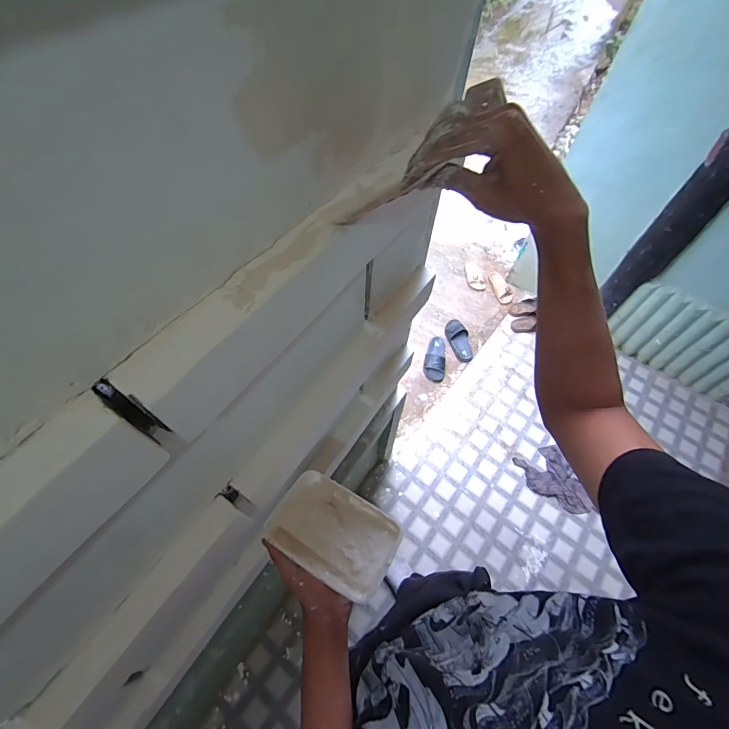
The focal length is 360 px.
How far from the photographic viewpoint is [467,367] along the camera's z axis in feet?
6.281

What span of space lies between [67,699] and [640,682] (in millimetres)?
519

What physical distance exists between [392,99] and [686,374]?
215.2 centimetres

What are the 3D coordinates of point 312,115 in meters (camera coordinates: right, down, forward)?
(-0.040, -0.194, 0.282)

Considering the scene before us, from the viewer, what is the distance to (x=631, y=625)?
0.788ft

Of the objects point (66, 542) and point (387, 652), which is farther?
point (387, 652)

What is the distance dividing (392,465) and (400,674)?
4.054 feet

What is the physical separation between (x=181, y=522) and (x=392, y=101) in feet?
1.716

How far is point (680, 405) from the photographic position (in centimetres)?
177.3

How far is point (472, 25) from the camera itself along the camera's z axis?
40.9 cm

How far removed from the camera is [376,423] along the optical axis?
1.136 metres

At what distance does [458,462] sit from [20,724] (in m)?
1.475

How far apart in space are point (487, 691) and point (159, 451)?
317 millimetres

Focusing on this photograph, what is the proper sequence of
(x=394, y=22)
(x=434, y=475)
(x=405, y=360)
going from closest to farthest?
(x=394, y=22) < (x=405, y=360) < (x=434, y=475)

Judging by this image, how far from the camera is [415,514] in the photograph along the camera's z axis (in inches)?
58.68

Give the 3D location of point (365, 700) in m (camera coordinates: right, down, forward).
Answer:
(0.001, 0.369, 0.397)

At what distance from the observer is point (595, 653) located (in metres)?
0.243

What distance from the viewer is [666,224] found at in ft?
4.666

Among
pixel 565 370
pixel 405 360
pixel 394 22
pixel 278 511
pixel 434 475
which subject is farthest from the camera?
pixel 434 475

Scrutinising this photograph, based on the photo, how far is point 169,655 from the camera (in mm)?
593

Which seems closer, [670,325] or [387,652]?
[387,652]

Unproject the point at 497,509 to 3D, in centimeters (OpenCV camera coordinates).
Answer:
(55.3, 60.3, 150.5)

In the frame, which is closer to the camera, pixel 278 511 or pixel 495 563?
pixel 278 511
